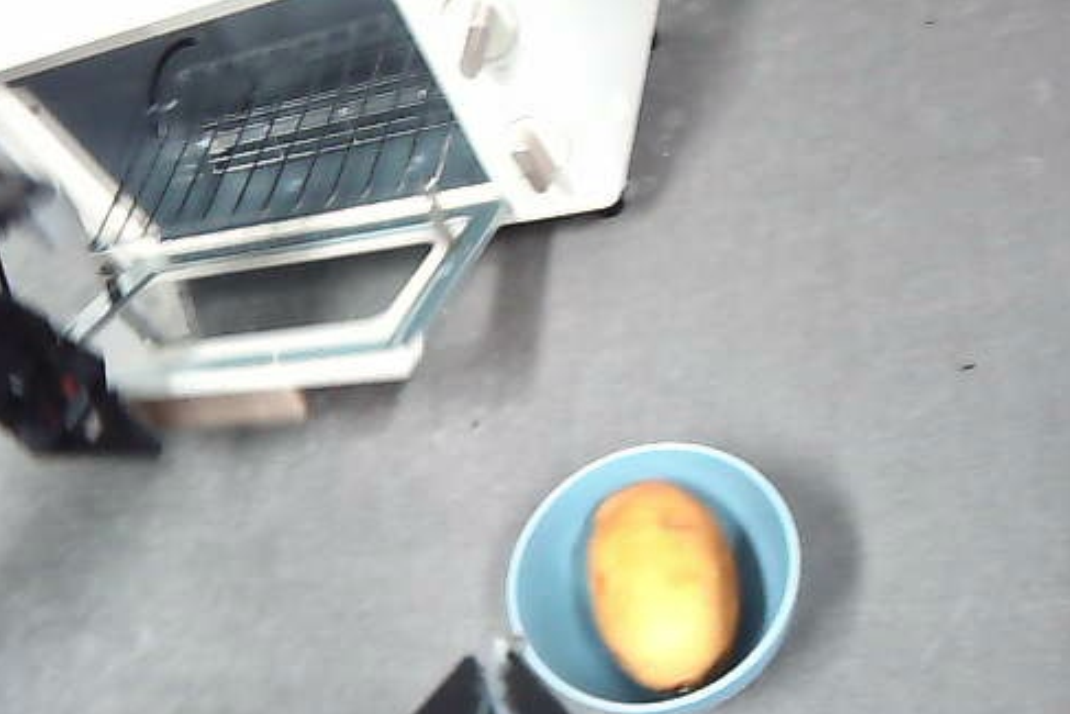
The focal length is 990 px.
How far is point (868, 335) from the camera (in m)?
0.483
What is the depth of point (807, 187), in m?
0.545
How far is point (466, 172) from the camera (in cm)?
58.3
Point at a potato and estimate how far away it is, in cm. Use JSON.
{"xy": [664, 581], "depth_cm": 39.0}
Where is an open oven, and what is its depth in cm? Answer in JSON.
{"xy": [548, 49], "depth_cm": 47.6}
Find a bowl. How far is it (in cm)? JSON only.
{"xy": [548, 598], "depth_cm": 43.7}
